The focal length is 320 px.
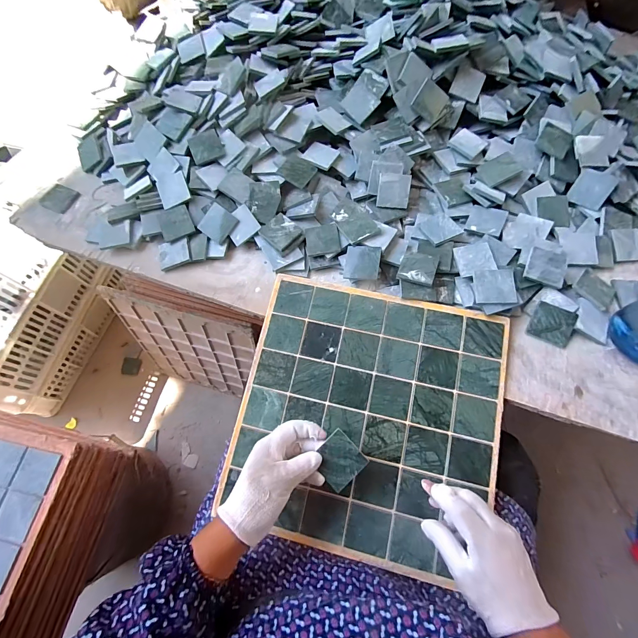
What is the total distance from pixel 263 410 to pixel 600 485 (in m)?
0.923

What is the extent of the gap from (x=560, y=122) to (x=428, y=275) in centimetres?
35.5

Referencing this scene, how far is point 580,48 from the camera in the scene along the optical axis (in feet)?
1.971

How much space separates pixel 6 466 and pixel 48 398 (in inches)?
19.42

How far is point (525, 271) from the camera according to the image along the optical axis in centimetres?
45.8

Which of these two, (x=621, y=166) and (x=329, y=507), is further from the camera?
(x=621, y=166)

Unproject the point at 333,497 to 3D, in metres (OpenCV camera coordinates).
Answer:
(0.017, 0.219, 0.393)

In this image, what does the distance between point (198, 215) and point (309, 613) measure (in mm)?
519

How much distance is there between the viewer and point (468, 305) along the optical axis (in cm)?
46.3

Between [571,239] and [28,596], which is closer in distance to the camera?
[28,596]

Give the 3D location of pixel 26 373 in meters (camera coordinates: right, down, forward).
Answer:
(-0.661, 0.124, 0.707)

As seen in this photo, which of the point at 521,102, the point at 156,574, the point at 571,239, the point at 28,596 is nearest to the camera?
the point at 156,574

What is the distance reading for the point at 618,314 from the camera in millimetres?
449

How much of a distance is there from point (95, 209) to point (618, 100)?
0.963 metres

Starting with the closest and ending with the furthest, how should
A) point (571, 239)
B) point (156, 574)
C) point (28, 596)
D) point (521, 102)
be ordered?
point (156, 574)
point (28, 596)
point (571, 239)
point (521, 102)

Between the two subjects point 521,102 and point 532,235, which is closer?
point 532,235

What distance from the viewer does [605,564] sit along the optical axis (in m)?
0.758

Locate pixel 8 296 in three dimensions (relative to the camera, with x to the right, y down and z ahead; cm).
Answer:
(-62.1, -4.5, 62.5)

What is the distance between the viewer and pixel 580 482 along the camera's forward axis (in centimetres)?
83.5

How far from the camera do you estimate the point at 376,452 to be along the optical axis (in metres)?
0.406

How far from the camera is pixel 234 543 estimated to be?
30.0 cm

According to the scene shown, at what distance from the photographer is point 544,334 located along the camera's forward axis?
17.62 inches

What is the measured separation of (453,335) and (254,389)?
277 millimetres
